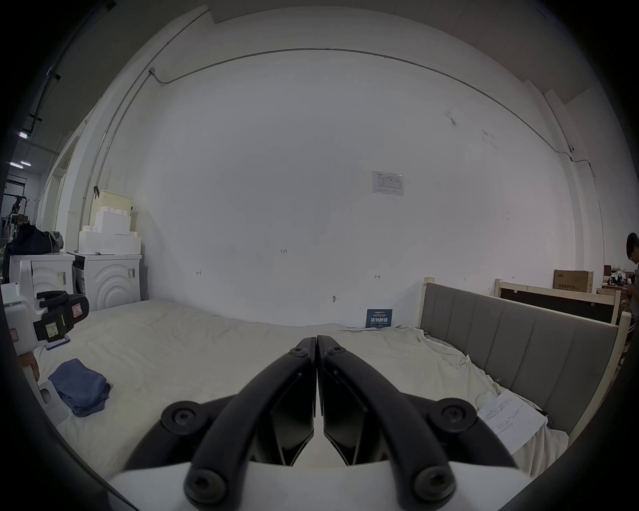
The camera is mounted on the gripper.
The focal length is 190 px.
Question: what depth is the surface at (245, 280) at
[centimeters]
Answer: about 120 centimeters

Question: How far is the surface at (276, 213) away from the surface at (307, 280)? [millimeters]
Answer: about 485 millimeters

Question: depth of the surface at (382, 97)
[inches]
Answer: about 47 inches

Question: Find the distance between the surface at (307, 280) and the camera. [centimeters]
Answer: about 120 centimeters

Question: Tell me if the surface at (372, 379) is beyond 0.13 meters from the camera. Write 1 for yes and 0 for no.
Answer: 0

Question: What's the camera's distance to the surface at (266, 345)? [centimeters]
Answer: about 81 centimeters

